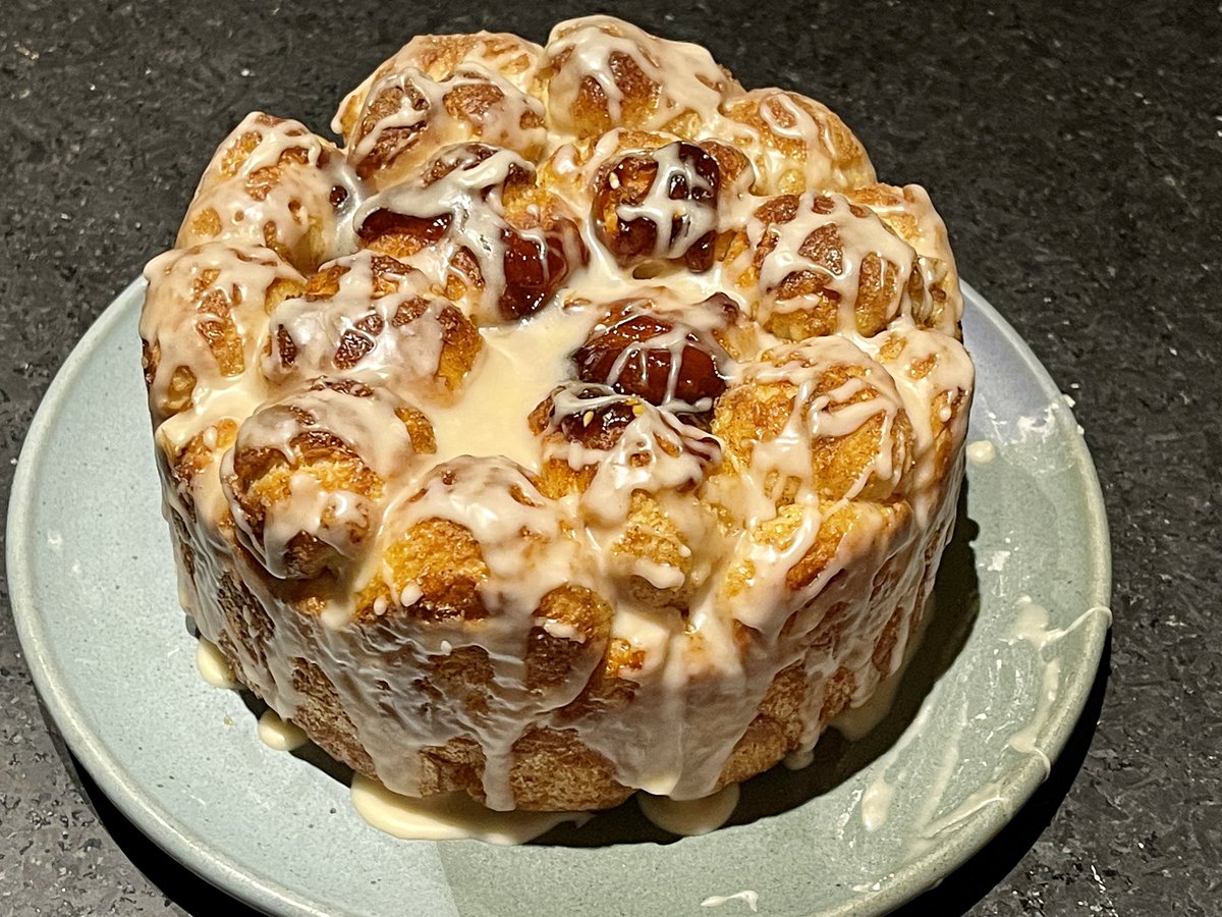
breadth of the pull-apart bread loaf near (556, 420) (mm) ... 205
